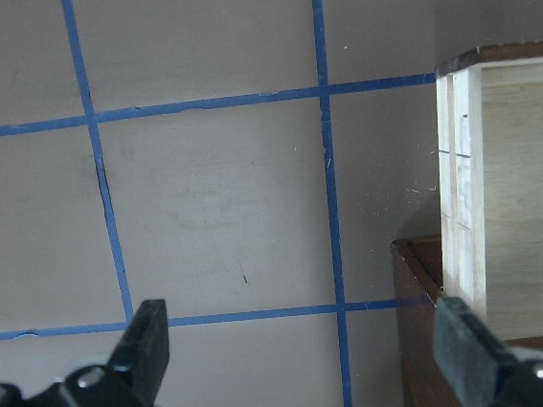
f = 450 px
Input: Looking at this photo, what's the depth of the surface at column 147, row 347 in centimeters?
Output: Approx. 12.3 cm.
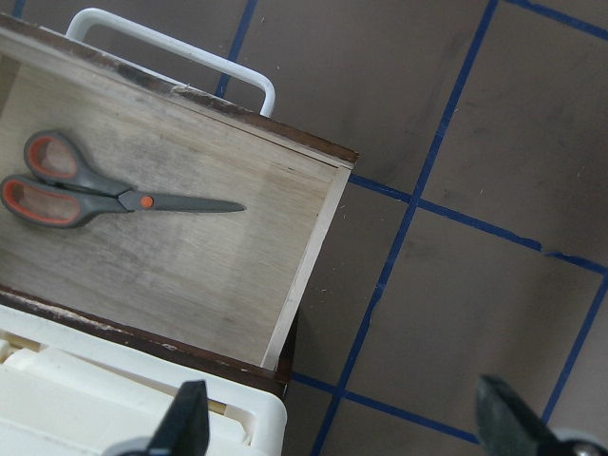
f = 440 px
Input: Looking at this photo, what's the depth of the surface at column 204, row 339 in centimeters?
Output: Approx. 37.9 cm.
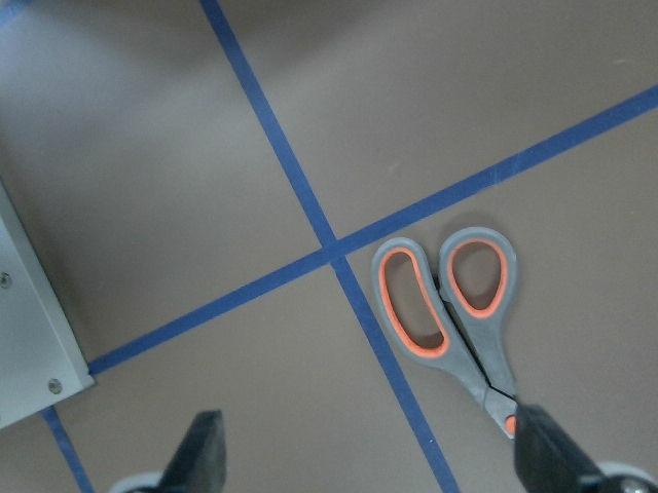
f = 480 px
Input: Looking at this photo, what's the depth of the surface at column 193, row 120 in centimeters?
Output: Approx. 28.9 cm.
